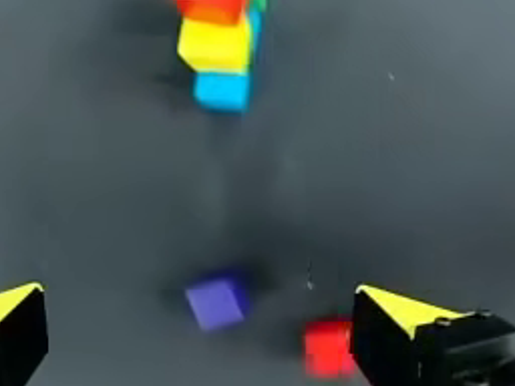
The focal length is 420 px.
Scanning upward from the bottom edge of the image, which of the red plastic cube at (326, 340) or the yellow cube at (206, 47) do you hit first?
The red plastic cube.
Suppose someone exchanges the positions of the yellow cube at (206, 47) and the red plastic cube at (326, 340); where would the red plastic cube at (326, 340) sit relative to the yellow cube at (206, 47) in the photo, right or left?
Left.
Which way should I push the red plastic cube at (326, 340) to get it closer to the yellow cube at (206, 47): left or right, from the camera's view?
Left.
